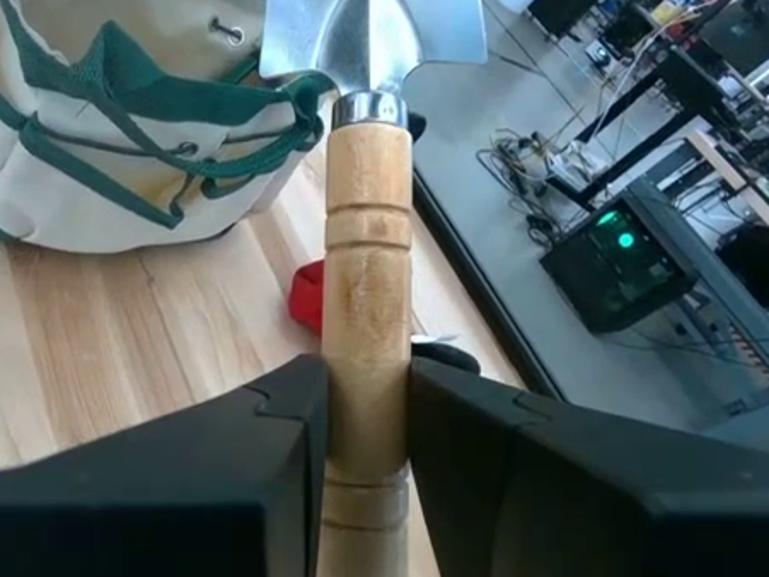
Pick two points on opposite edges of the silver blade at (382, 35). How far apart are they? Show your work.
Physical size ≈ 5.0 cm
Edge pixels: (265, 35), (485, 35)
Apparent size = 485 - 265 = 220 px
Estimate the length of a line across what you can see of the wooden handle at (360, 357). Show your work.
Physical size ≈ 1.4 cm
Edge pixels: (326, 357), (408, 358)
Apparent size = √((408 - 326)² + (358 - 357)²) = 82 px
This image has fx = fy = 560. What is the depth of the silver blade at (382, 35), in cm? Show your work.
Distance from the camera = focal length × physical size / apparent size = 560 × 5.0 / 220 = 12.7 cm
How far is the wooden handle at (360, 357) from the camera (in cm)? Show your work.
Distance from the camera = focal length × physical size / apparent size = 560 × 1.4 / 82 = 9.6 cm
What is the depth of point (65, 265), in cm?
31.7
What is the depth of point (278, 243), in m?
0.435
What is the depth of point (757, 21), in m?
2.876
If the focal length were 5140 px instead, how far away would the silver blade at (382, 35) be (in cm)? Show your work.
Distance from the camera = focal length × physical size / apparent size = 5140 × 5.0 / 220 = 116.8 cm
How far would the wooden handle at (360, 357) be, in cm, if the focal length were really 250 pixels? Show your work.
Distance from the camera = focal length × physical size / apparent size = 250 × 1.4 / 82 = 4.3 cm
